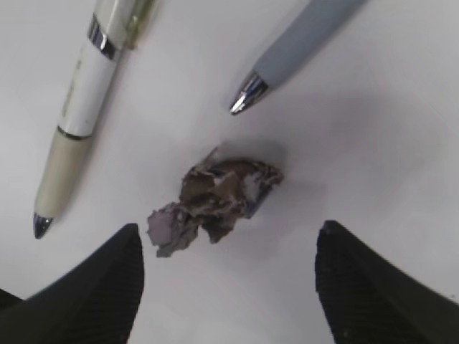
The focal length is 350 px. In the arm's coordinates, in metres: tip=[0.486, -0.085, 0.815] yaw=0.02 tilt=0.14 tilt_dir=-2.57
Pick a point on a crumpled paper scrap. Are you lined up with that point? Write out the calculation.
Crumpled paper scrap: at (216, 197)
Going straight down, the gripper lands at: (228, 226)
Gap right in the picture ≈ -0.005 m
Gap up in the picture ≈ 0.011 m
Picture right, in the arm's axes = (cos(yaw), sin(yaw)) = (cos(0.02), sin(0.02)) = (1.000, 0.020)
Picture up, in the arm's axes = (-sin(yaw), cos(yaw)) = (-0.020, 1.000)
Move = gap right × picture right + gap up × picture up = -0.005 × (1.000, 0.020) + 0.011 × (-0.020, 1.000) = (-0.005, 0.011) m
Goal = tip + move = (0.486, -0.085) + (-0.005, 0.011) = (0.481, -0.074) m
Length of the move = √((-0.005)² + 0.011²) = 0.012 m
Lined up (within 0.02 m)? 0.012 < 0.02, so yes
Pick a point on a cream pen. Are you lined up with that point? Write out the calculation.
Cream pen: at (82, 107)
Going straight down, the gripper lands at: (228, 226)
Gap right in the picture ≈ -0.051 m
Gap up in the picture ≈ 0.038 m
Picture right, in the arm's axes = (cos(yaw), sin(yaw)) = (cos(0.02), sin(0.02)) = (1.000, 0.020)
Picture up, in the arm's axes = (-sin(yaw), cos(yaw)) = (-0.020, 1.000)
Move = gap right × picture right + gap up × picture up = -0.051 × (1.000, 0.020) + 0.038 × (-0.020, 1.000) = (-0.052, 0.037) m
Goal = tip + move = (0.486, -0.085) + (-0.052, 0.037) = (0.434, -0.048) m
Length of the move = √((-0.052)² + 0.037²) = 0.064 m
Lined up (within 0.02 m)? 0.064 ≥ 0.02, so no
